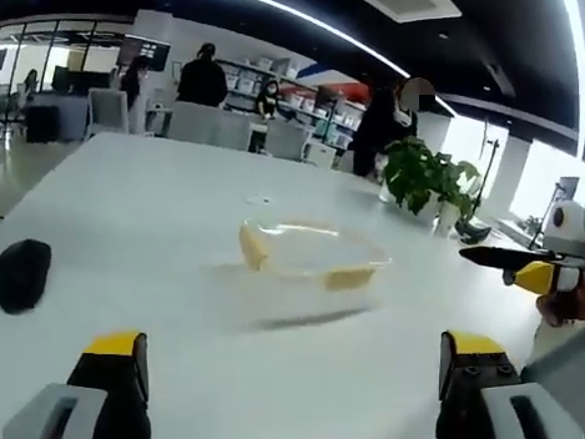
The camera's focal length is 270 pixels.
Please determine how far apart the spot at pixel 235,152 and the spot at pixel 354,417 are. Give it in m.
Answer: 1.038
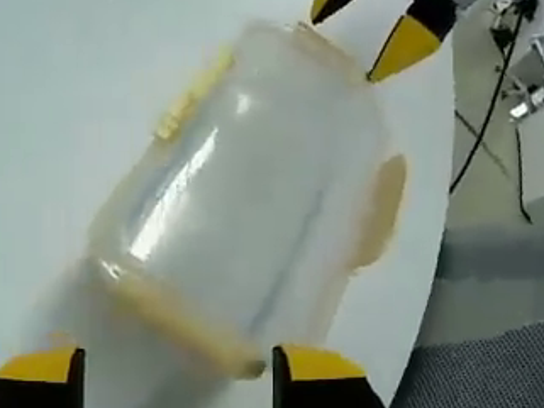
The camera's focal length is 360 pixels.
Please determine how far apart the spot at pixel 434,312 and the spot at pixel 177,349 are. Give it in m.
Answer: 0.243
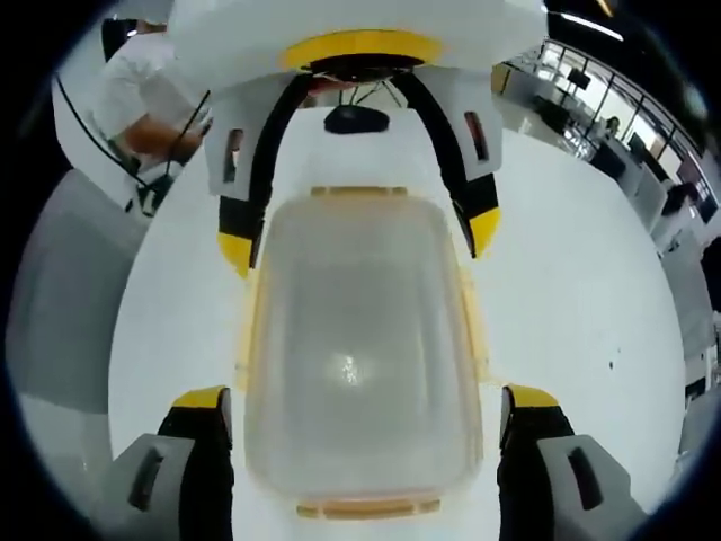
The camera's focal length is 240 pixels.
Please determine how far apart the spot at pixel 411,440 and the spot at pixel 290,195 are. Give it in m.
Answer: 0.259
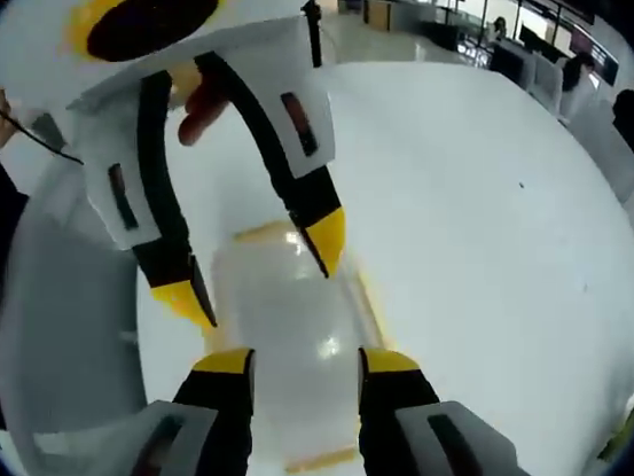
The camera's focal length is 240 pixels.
Please determine how far apart the spot at pixel 263,67 and the spot at pixel 346,32 are. Give it in m.
Answer: 4.407
